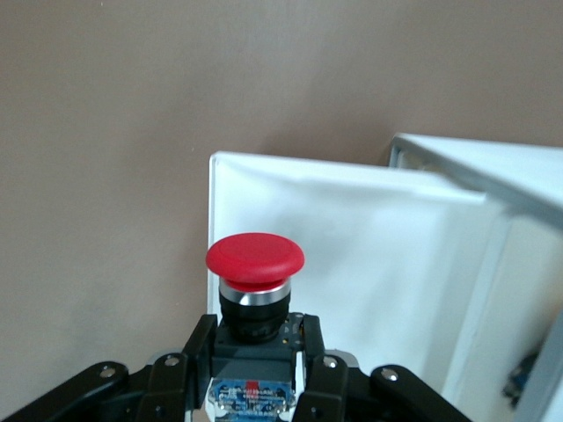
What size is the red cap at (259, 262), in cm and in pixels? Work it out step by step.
True size ~ 4.0 cm
Edges: (206, 262), (303, 262)
Size in the image = 303 - 206 = 97 px
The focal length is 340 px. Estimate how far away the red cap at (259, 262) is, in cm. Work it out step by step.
Distance = focal length * true size / size in the image = 340 * 4.0 / 97 = 14.0 cm
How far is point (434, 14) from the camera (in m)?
0.34
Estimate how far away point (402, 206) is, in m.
0.26
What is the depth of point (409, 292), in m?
0.30
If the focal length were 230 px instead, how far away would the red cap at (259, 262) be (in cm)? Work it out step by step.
Distance = focal length * true size / size in the image = 230 * 4.0 / 97 = 9.5 cm
